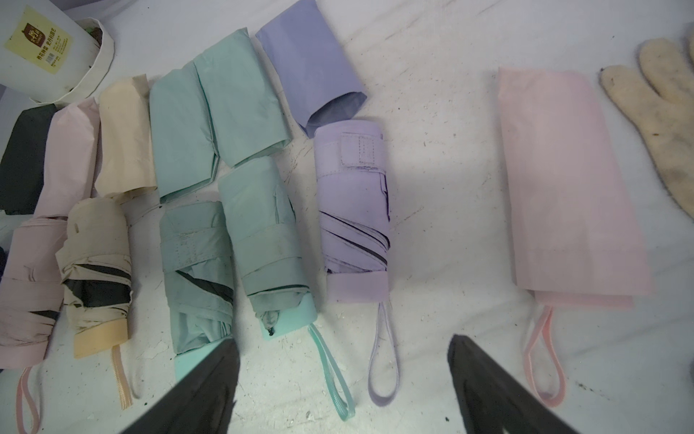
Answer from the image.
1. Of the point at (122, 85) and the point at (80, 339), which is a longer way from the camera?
the point at (122, 85)
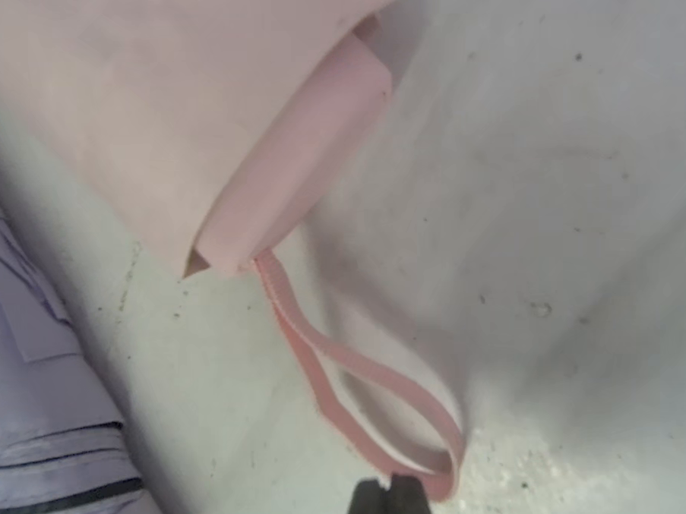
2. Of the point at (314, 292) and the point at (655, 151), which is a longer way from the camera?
the point at (314, 292)
